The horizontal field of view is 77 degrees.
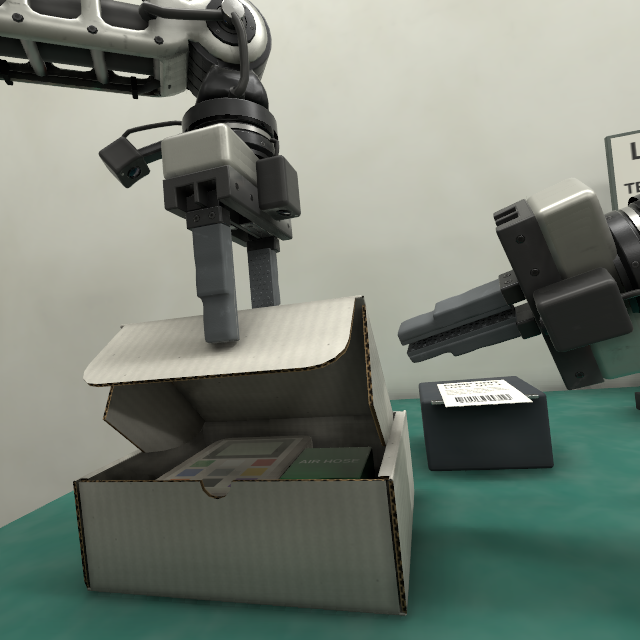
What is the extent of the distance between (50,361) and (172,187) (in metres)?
0.97

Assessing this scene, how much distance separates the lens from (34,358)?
1.02 metres

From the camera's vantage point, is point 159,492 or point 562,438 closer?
point 159,492

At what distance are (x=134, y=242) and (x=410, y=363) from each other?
677 millimetres

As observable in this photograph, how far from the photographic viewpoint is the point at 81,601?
26.9cm

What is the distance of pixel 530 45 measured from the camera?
0.71m

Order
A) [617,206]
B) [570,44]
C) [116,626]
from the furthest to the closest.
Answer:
[570,44] > [617,206] > [116,626]

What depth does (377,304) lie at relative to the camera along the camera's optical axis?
79.3cm

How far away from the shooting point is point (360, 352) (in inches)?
12.31

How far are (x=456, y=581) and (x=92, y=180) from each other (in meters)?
1.07

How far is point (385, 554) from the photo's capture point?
0.23 metres

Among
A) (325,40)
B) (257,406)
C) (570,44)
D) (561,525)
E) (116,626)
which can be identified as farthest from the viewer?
(325,40)

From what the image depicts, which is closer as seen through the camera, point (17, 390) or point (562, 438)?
point (562, 438)

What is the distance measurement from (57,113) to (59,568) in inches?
41.59

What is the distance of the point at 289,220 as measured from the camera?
1.121 feet

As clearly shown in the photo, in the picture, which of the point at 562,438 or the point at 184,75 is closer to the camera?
the point at 184,75

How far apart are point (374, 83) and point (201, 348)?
28.68 inches

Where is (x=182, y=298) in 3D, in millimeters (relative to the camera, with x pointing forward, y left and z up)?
(904, 309, 48)

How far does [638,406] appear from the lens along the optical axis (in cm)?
54.7

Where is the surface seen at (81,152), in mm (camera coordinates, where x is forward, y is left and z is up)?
(964, 570, 401)

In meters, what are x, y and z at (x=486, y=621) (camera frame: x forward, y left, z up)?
(0.215, -0.089, -0.161)

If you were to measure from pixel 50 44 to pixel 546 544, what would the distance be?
0.47 metres

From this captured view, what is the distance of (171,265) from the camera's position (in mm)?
909
